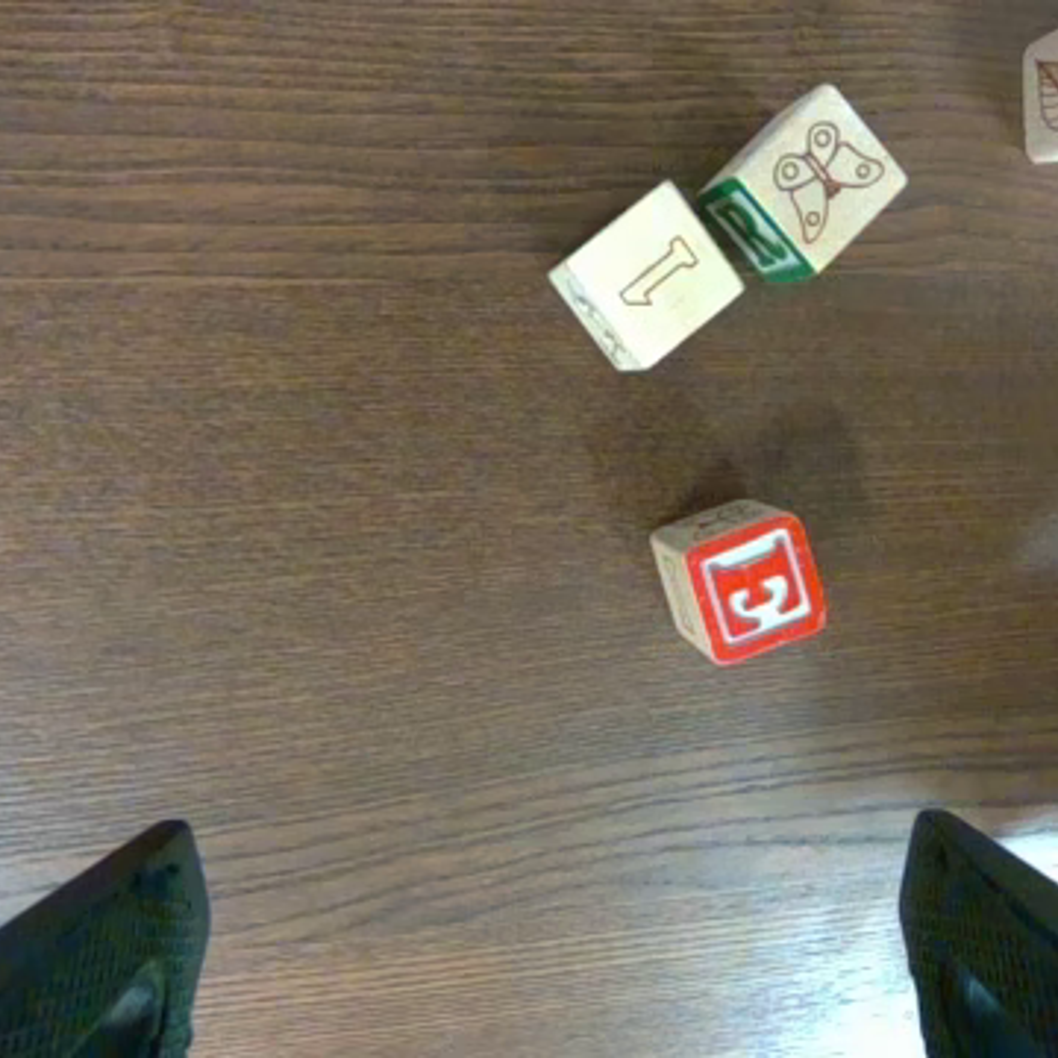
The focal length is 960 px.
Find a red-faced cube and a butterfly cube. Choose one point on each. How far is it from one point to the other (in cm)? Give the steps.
Red-faced cube: at (739, 577), depth ≈ 22.6 cm
Butterfly cube: at (800, 180), depth ≈ 21.4 cm
Difference across the image ≈ 9.1 cm
Depth difference = 22.6 - 21.4 = 1.2 cm
Total distance = sqrt(difference across the image^2 + depth difference^2) = sqrt(9.1^2 + 1.2^2) = 9.2 cm
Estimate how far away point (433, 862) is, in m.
0.256
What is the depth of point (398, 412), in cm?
23.7
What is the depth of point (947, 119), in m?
0.249
